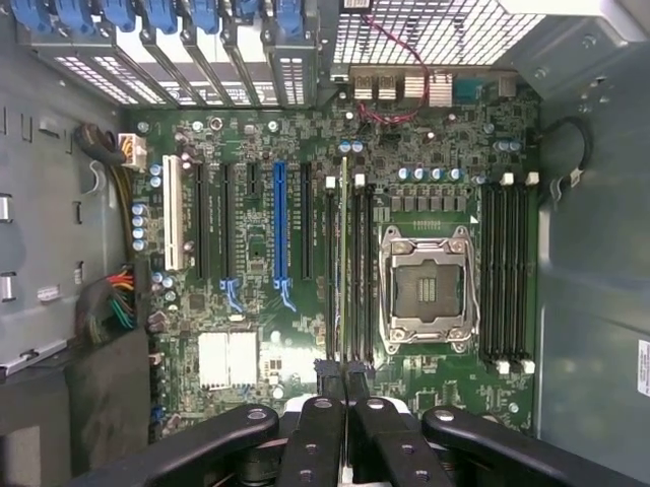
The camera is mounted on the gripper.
width (the CPU socket at 428,286): 7.6 cm
Euclidean distance the CPU socket at 428,286 to the motherboard at 323,233: 9.3 cm
the motherboard at 323,233 depth estimate: 31.7 cm
camera-to-CPU socket at 428,286 distance: 31.9 cm
